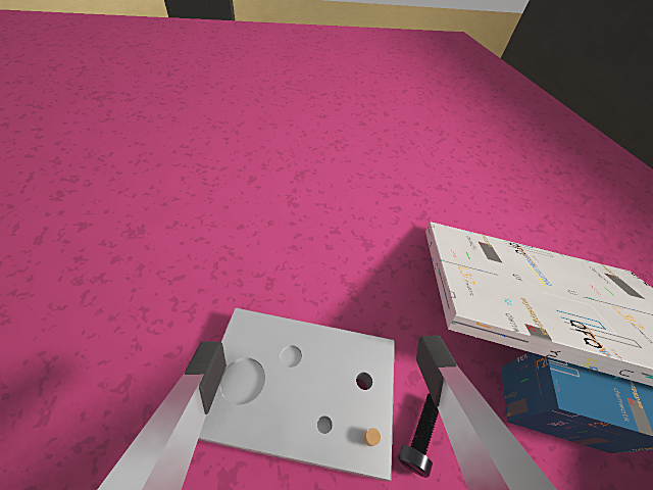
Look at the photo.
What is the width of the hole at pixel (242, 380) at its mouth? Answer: 0.022 m.
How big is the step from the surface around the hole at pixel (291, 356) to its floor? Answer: 0.003 m.
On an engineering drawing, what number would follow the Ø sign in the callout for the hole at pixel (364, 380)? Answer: 0.009 m.
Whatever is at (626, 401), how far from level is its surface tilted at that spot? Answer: 0°.
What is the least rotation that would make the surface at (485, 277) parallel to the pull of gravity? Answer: 68°.
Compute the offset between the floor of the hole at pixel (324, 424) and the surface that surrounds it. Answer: 0.008 m.
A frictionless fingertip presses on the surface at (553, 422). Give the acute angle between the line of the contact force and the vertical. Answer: 90°.
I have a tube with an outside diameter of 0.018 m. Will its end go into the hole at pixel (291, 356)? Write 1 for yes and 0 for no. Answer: 0
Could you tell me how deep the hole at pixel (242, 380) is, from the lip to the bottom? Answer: 0.004 m.
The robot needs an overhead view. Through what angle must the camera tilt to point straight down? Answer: 39°.
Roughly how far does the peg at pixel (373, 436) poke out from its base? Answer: 0.007 m.
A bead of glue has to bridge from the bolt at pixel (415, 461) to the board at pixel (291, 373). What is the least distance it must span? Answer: 0.005 m.
